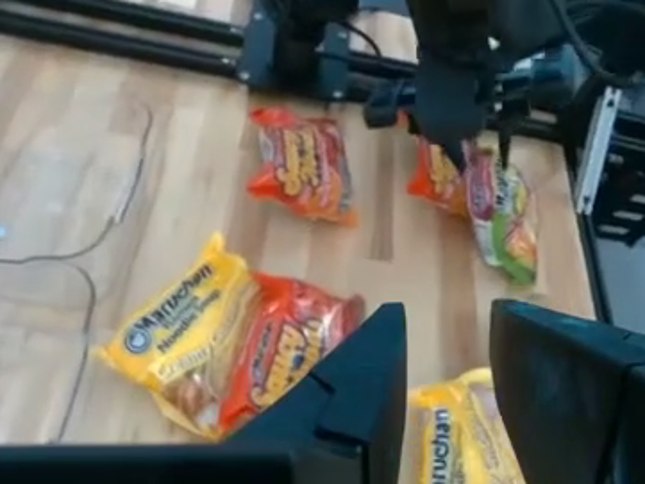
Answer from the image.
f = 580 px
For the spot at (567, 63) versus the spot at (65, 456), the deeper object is the spot at (567, 63).
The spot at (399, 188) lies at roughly 66.5 cm from the camera.
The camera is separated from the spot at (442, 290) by 60.1 cm.
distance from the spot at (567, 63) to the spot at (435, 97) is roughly 10.9 cm
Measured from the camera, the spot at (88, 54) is 68.6 cm away.
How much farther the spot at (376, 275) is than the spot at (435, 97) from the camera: 13.7 cm.
